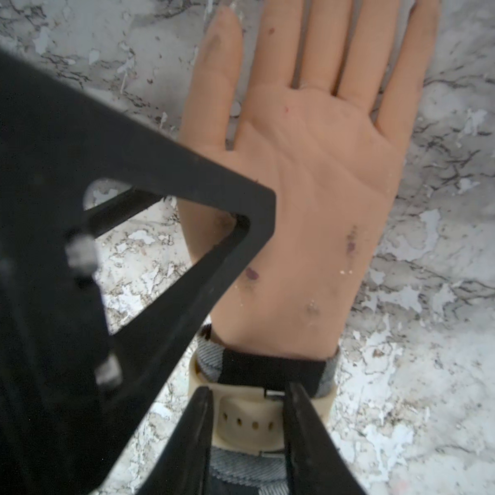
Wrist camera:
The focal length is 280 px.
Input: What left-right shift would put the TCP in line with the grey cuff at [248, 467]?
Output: Right 0.002 metres
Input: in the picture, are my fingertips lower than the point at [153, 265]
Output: Yes
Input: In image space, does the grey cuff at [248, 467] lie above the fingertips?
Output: No
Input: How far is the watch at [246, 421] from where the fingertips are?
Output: 0.005 metres
